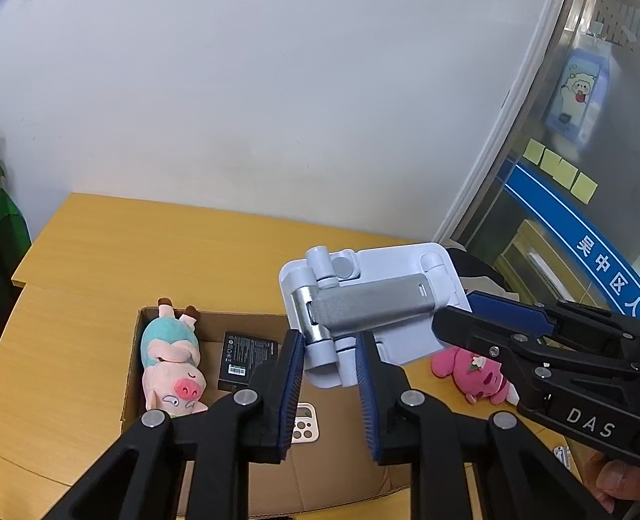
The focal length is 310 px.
[request] Of the spot at pixel [280, 5] and the spot at pixel [529, 383], which sits deeper in the scene?
[reply] the spot at pixel [280, 5]
[request] Of the spot at pixel [205, 108] and the spot at pixel [306, 217], which sits deeper in the scene?
[reply] the spot at pixel [306, 217]
[request] Of the spot at pixel [257, 387] and the spot at pixel [571, 246], which sits deeper in the scene?
[reply] the spot at pixel [571, 246]
[request] Give the depth of the spot at pixel [252, 145] relative to the camera. Don't use digits.
[reply] seven hundred eighty-three millimetres
[request] Judging from the image, how far is the spot at pixel [529, 383] from the spot at pixel [257, 387]? Don't use digits.
[reply] ninety-five millimetres
